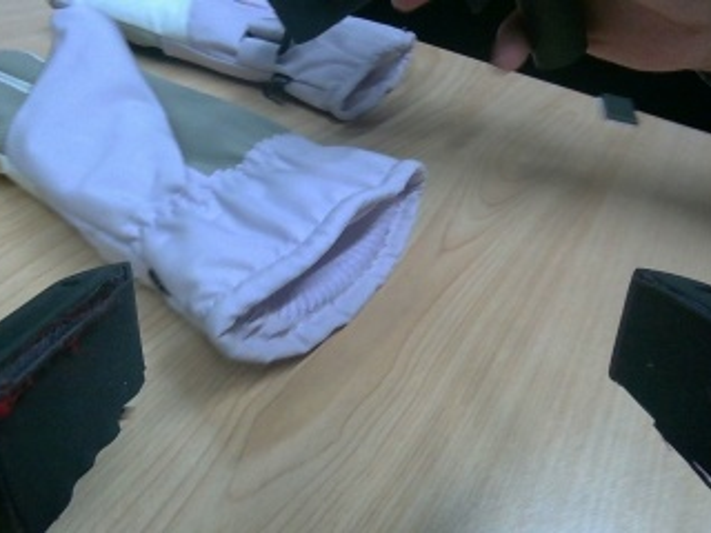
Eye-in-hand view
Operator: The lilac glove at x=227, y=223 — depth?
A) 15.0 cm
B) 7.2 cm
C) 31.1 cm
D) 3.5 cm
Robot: A
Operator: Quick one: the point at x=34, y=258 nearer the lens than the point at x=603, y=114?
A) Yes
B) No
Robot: A
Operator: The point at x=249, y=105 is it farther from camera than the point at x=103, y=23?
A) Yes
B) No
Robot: A
